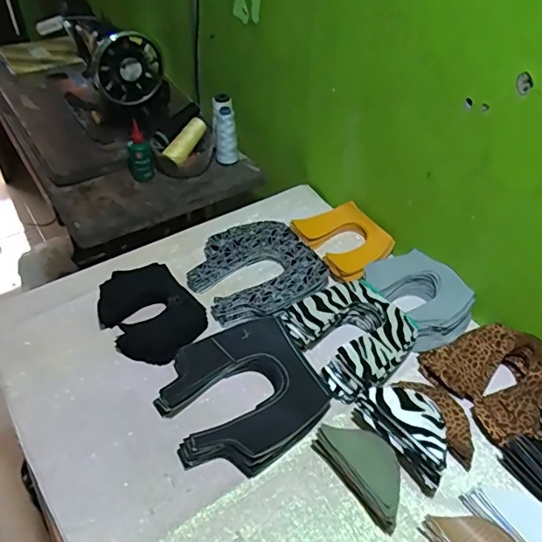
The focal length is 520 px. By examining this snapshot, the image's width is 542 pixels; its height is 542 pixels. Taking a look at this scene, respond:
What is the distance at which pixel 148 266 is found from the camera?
78.8 centimetres

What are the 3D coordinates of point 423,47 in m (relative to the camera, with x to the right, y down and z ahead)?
(0.188, -0.275, 0.635)

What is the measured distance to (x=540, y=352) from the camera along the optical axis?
0.66m

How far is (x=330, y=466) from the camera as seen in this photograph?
1.945 ft

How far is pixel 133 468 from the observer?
1.943 ft

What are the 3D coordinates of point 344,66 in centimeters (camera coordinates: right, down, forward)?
(11.2, -31.0, 78.0)

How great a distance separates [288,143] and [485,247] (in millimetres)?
440

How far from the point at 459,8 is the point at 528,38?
8.9cm

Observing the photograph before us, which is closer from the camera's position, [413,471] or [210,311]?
[413,471]

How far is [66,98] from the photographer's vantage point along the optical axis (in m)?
1.13

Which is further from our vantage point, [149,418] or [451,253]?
[451,253]

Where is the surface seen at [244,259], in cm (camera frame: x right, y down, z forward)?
(-4.3, -1.9, 82.2)

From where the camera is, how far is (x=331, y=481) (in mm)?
580

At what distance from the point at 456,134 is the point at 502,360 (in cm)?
30.1

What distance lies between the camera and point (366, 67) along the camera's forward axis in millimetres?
750

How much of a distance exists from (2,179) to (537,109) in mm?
2229

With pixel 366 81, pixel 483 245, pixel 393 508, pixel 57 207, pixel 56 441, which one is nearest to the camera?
pixel 393 508

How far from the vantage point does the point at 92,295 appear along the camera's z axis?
760 millimetres

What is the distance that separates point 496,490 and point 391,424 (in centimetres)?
13.3

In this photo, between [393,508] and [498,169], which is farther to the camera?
[498,169]

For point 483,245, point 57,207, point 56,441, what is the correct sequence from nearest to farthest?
point 56,441
point 483,245
point 57,207

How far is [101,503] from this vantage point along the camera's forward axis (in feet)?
1.84

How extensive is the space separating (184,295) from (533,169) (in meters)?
0.47
